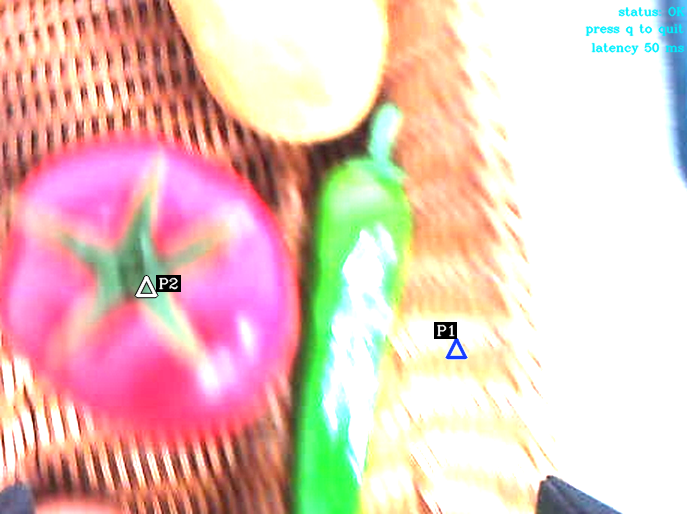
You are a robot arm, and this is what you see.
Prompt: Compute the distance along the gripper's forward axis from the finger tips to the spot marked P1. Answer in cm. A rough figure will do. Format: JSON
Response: {"value_cm": 9}

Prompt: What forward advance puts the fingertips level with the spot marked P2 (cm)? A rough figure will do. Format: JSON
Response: {"value_cm": 6}

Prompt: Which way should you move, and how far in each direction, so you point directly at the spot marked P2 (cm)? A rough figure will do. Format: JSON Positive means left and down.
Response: {"left_cm": 4, "down_cm": -2}

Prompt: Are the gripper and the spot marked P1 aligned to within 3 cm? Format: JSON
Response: {"value": false}

